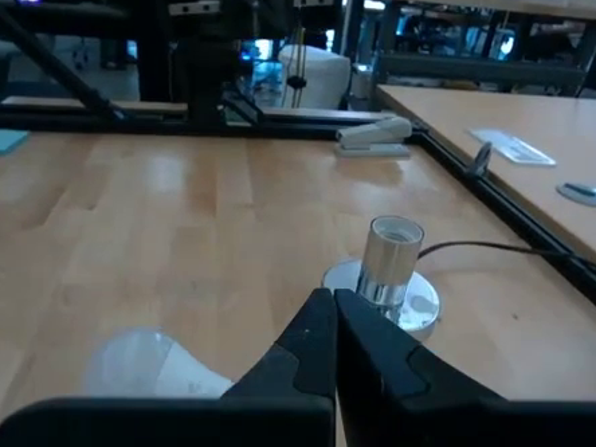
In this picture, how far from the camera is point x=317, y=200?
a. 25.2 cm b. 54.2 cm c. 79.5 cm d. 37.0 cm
b
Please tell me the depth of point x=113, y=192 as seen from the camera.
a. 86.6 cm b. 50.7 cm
b
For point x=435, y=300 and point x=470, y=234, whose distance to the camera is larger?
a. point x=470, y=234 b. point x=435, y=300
a
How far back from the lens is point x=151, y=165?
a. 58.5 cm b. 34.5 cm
a
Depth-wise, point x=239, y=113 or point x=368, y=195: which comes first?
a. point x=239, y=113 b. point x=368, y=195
b
